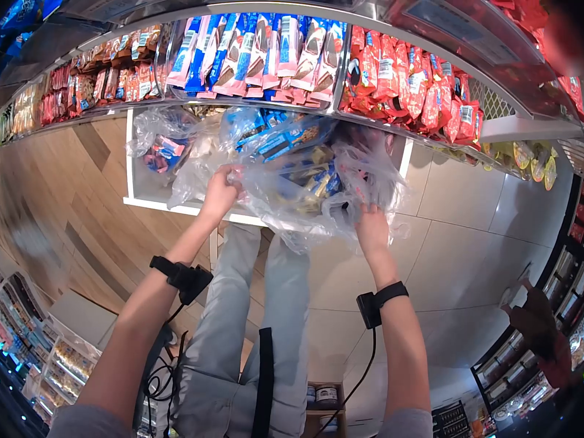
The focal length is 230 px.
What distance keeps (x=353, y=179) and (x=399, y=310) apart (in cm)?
32.7

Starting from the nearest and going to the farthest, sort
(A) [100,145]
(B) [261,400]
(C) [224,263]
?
(B) [261,400] < (C) [224,263] < (A) [100,145]

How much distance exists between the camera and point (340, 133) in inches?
23.08

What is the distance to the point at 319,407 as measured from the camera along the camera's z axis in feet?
4.754

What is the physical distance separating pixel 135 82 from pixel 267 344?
2.003ft

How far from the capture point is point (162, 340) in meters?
1.173

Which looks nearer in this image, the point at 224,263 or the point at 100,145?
the point at 224,263

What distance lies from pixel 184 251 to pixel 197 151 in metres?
0.391

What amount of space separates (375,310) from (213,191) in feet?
1.134

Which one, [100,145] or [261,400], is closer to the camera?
[261,400]

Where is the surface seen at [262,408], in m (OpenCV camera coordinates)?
(-0.055, 0.388, 0.335)

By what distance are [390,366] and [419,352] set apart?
5.1 cm

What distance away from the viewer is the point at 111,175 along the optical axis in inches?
34.62

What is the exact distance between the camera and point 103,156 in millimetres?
847

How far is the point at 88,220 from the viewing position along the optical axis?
0.997 meters

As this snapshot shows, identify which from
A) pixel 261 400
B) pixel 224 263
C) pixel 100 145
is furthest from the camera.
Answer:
pixel 100 145

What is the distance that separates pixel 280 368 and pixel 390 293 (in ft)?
0.927

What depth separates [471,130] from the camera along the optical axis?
241 millimetres

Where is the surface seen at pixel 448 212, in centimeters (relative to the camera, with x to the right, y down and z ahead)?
(83.3, -3.6, 97.9)

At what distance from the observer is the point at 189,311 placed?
132.2cm

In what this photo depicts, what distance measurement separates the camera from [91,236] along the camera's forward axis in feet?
3.445

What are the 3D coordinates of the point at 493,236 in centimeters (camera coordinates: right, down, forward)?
(137.6, 11.9, 106.1)
